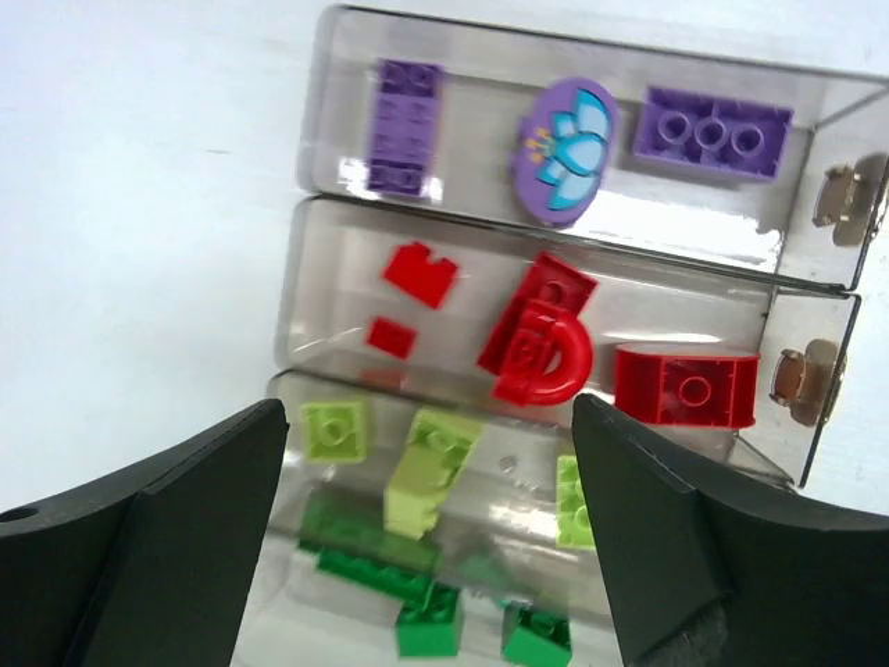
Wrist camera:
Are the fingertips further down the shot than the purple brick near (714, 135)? Yes.
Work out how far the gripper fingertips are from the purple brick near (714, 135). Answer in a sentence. The gap is 19.4cm.
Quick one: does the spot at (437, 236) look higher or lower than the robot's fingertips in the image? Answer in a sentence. In the image, the spot at (437, 236) appears higher than the robot's fingertips.
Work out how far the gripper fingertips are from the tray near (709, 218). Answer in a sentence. The gap is 19.6cm.
